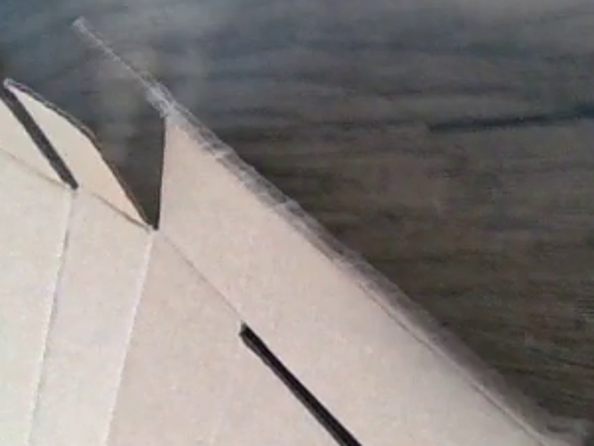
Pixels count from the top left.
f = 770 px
Please tell me the depth of the spot at pixel (452, 123) as seen from the camera. Answer in a sentence.
Relative to the camera, the spot at pixel (452, 123) sits at a depth of 5.3 inches.
how far is the spot at pixel (285, 259) from the spot at pixel (117, 6) in real life
Answer in a sentence.
As the crow flies, the spot at pixel (117, 6) to the spot at pixel (285, 259) is 3.8 inches.
Can you tell how far the spot at pixel (117, 6) is from the camera? Answer in a sentence.
From the viewpoint of this photo, the spot at pixel (117, 6) is 8.3 inches away.
Now determine: the spot at pixel (575, 297) or the spot at pixel (403, 251), which is farther from the camera? Answer in a sentence.
Of the spot at pixel (575, 297) and the spot at pixel (403, 251), the camera is farther from the spot at pixel (403, 251).
what depth is the spot at pixel (285, 259) at
Answer in a sentence.
The scene depth at the spot at pixel (285, 259) is 6.1 inches.
Give me the range from the camera to the spot at pixel (494, 148). Answer in a sentence.
Along the camera's viewing axis, the spot at pixel (494, 148) is 5.1 inches out.
Distance of the spot at pixel (577, 354) from the lens? Answer in a sentence.
Along the camera's viewing axis, the spot at pixel (577, 354) is 4.7 inches out.
